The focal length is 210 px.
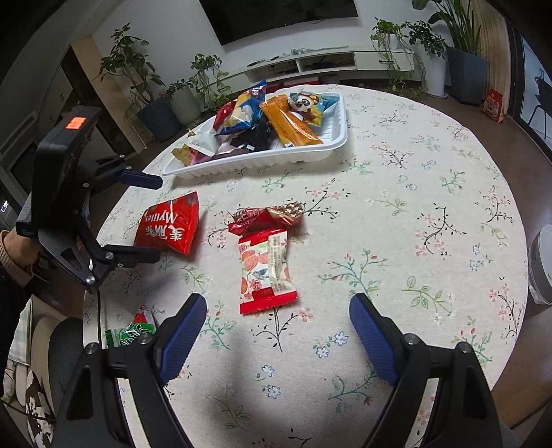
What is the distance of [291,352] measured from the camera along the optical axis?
4.62 inches

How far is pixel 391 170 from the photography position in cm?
17.9

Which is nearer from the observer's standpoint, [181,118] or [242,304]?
[242,304]

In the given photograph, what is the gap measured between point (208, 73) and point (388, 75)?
163.7cm

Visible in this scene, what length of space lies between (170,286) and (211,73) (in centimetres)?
206.8

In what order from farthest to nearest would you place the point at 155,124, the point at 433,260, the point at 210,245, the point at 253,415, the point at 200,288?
the point at 155,124
the point at 210,245
the point at 200,288
the point at 433,260
the point at 253,415

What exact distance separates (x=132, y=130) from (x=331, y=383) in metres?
3.01

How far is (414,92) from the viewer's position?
1.18m

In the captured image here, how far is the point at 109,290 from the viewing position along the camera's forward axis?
0.662ft

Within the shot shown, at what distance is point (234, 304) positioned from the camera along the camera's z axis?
0.488 ft

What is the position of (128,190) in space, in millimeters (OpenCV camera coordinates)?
(-316, -105, 361)

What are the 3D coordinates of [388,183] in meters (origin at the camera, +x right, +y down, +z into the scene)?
(0.103, -0.052, 0.171)

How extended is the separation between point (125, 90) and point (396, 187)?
298.5cm

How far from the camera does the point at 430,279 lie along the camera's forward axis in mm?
114

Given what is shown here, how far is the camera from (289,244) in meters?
0.17

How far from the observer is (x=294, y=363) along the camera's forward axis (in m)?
0.11

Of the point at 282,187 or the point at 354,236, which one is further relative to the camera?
the point at 282,187

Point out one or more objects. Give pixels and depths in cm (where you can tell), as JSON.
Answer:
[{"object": "floral cloth", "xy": [414, 207], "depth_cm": 14.8}, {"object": "white-and-red candy pack", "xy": [266, 272], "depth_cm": 14.0}, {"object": "red bag", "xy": [169, 227], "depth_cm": 17.1}, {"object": "chair", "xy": [62, 345]}, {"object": "white container", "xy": [542, 265]}, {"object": "brown-and-red pack", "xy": [269, 215], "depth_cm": 16.3}]
